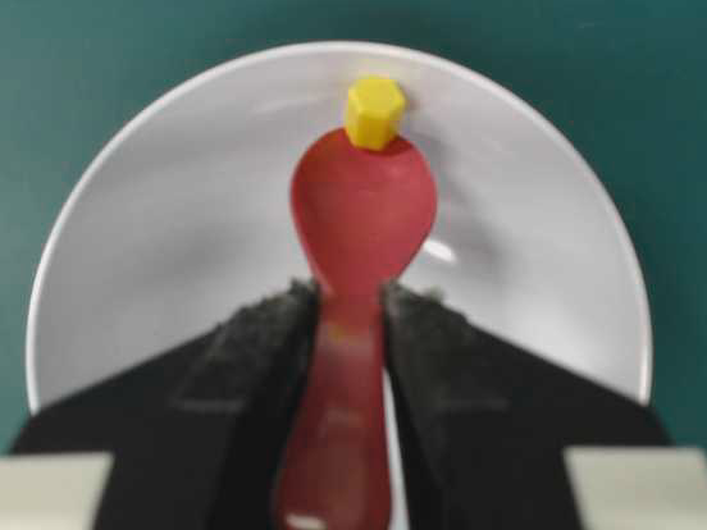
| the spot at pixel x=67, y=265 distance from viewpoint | 21.1 cm |
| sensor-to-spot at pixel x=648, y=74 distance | 29.1 cm |
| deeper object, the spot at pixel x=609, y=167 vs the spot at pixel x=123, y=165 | the spot at pixel x=609, y=167 |
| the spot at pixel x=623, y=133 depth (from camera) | 28.7 cm |
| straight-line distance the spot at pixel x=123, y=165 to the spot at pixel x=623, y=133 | 16.9 cm |
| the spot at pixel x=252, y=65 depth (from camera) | 21.5 cm |
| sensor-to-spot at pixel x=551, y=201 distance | 22.6 cm |
